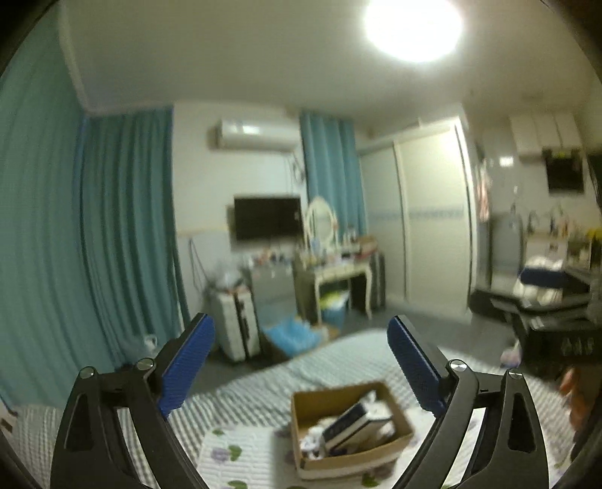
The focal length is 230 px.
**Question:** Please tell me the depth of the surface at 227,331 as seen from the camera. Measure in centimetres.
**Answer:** approximately 169.6 cm

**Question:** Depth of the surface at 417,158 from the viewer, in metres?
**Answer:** approximately 2.112 m

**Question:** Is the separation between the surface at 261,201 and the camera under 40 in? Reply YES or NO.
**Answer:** NO

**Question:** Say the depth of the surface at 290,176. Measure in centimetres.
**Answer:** approximately 242.4 cm

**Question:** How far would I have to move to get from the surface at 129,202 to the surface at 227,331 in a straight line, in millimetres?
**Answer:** approximately 1407 mm

